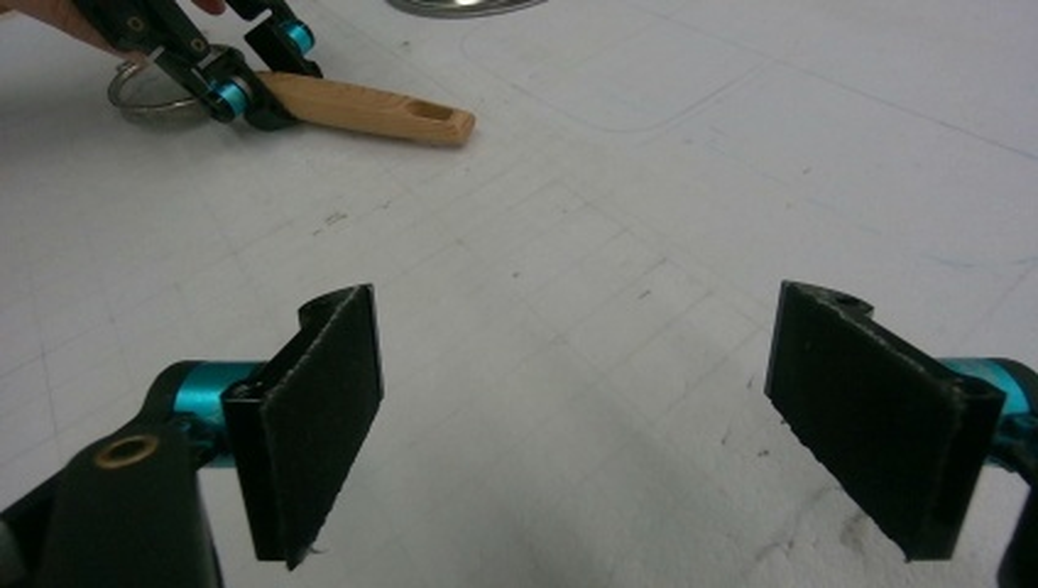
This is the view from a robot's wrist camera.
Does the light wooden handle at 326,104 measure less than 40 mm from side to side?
yes
